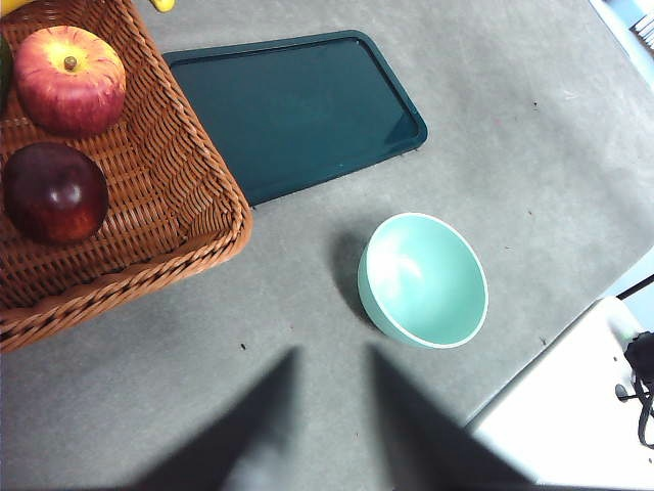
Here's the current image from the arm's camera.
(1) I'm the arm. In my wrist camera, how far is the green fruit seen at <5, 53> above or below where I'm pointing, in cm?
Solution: up by 8.4 cm
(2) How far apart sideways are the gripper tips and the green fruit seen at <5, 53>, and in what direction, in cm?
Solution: left by 22.4 cm
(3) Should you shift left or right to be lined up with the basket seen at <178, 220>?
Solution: left
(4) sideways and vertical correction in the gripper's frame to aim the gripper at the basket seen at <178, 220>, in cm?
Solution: left by 12.5 cm; down by 3.8 cm
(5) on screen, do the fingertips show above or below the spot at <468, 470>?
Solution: above
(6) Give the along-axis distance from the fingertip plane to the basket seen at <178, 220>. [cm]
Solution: 24.6 cm
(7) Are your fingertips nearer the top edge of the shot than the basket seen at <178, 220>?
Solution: no
